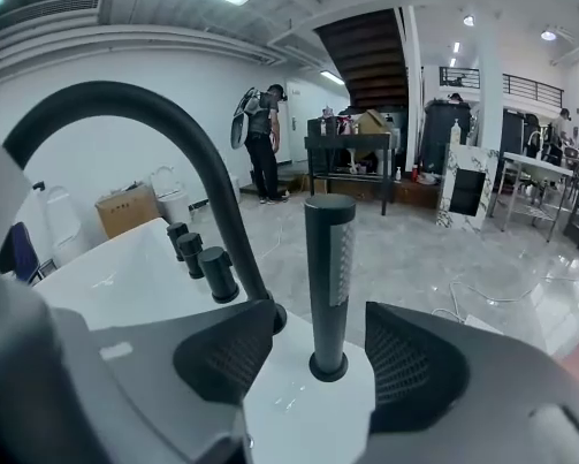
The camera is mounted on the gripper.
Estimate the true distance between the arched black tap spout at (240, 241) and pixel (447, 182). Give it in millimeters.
1805 mm
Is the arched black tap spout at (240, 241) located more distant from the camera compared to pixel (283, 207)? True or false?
False
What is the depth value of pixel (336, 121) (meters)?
2.116 m
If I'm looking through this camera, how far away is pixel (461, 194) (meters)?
1.090 m
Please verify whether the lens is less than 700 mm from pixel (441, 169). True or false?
False
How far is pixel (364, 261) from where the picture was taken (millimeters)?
1155 mm
